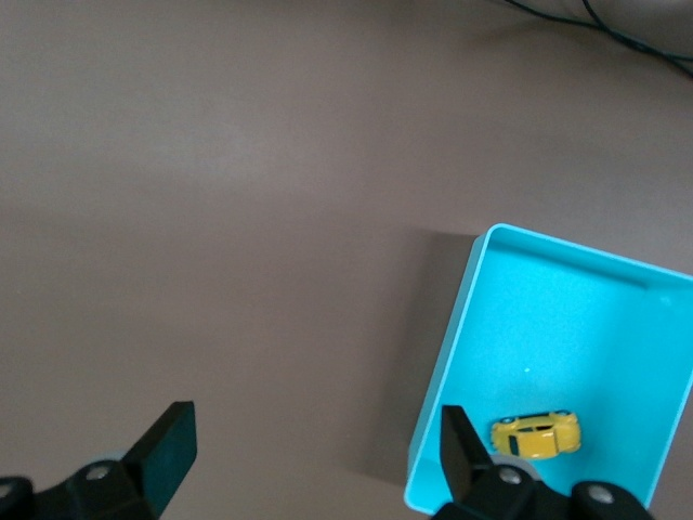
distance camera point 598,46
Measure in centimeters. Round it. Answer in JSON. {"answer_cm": 51}
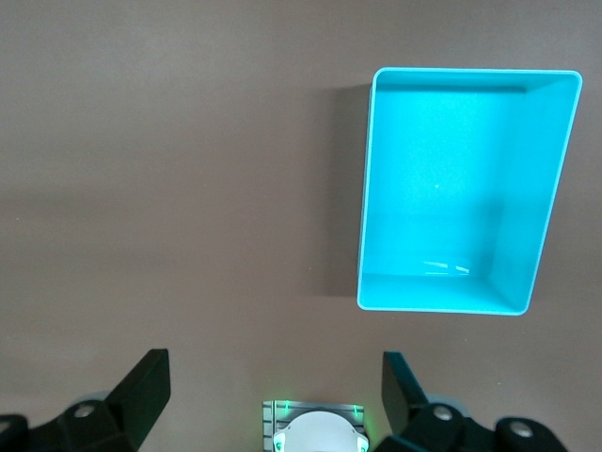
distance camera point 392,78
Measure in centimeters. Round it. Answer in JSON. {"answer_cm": 48}
